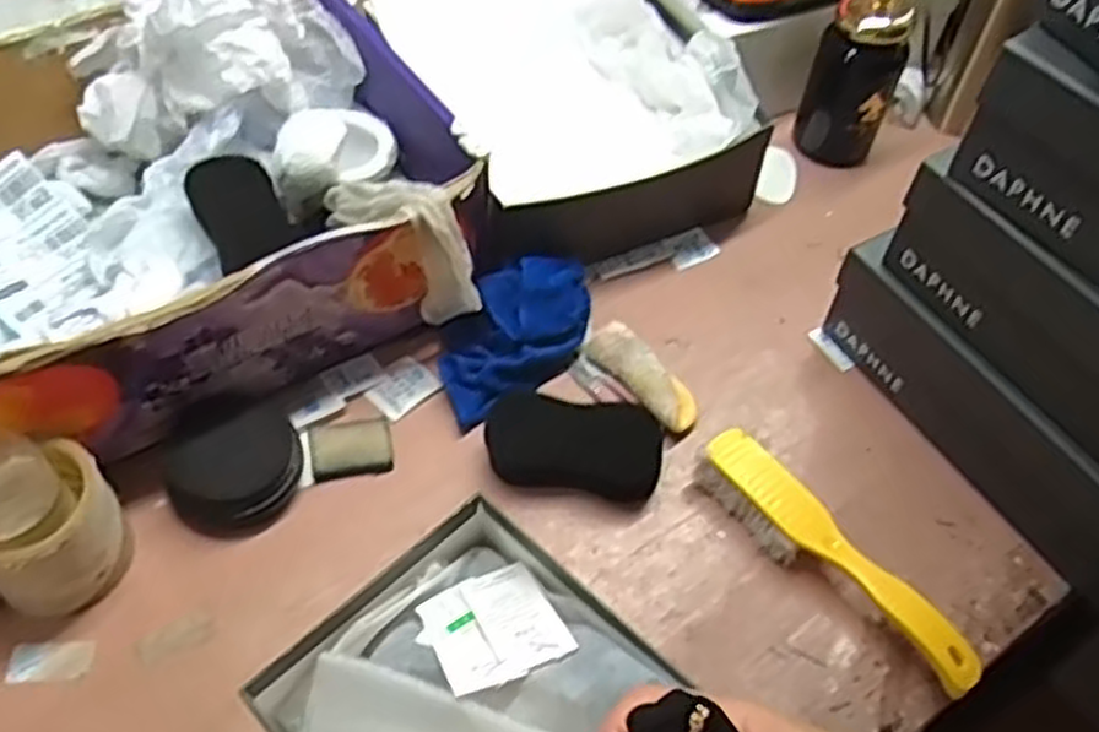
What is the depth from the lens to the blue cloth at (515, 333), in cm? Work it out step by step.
Edges: (440, 374), (587, 285)
Physical size across the line of sight ≈ 13.5 cm
Apparent size = √((587 − 440)² + (374 − 285)²) = 172 px
Focal length ≈ 940 px
Distance from the camera = focal length × physical size ÷ apparent size = 940 × 13.5 ÷ 172 = 73.8 cm
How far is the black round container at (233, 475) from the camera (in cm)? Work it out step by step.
Edges: (161, 465), (304, 465)
Physical size across the line of sight ≈ 10.2 cm
Apparent size = 304 − 161 = 143 px
Distance from the camera = focal length × physical size ÷ apparent size = 940 × 10.2 ÷ 143 = 67.0 cm
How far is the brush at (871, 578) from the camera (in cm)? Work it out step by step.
Edges: (716, 436), (976, 685)
Physical size across the line of sight ≈ 24.4 cm
Apparent size = √((976 − 716)² + (685 − 436)²) = 360 px
Distance from the camera = focal length × physical size ÷ apparent size = 940 × 24.4 ÷ 360 = 63.7 cm
